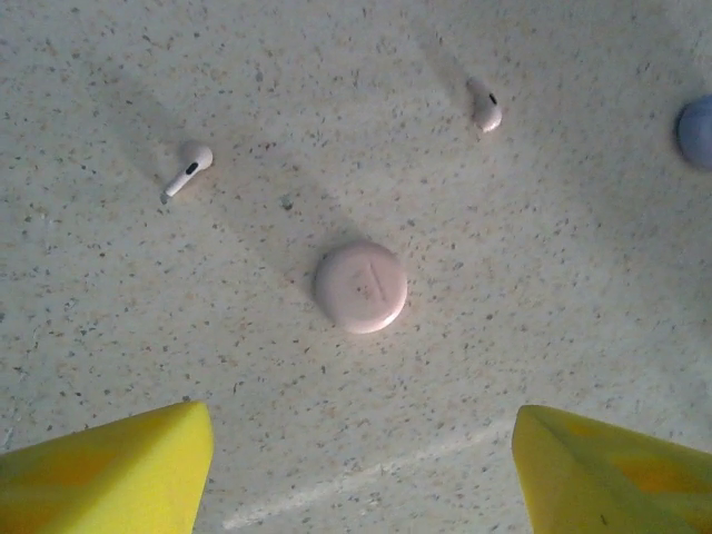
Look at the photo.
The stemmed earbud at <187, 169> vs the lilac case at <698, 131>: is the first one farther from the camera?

no

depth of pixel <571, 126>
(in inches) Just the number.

11.0

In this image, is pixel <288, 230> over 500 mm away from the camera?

no

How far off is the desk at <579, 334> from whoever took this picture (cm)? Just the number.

27.4

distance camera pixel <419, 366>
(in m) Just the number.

0.252

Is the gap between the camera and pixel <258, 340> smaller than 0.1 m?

no

